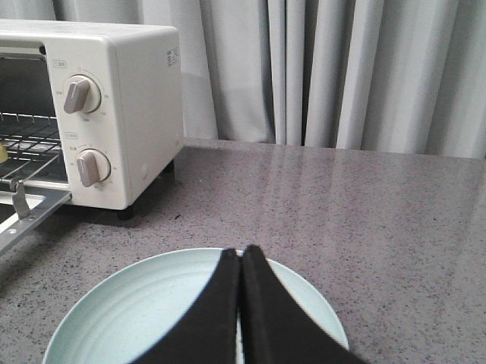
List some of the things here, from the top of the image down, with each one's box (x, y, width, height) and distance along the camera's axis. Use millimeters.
gray curtain: [0, 0, 486, 158], 650 mm
white toaster oven: [0, 20, 183, 233], 363 mm
light green plate: [43, 248, 306, 116], 298 mm

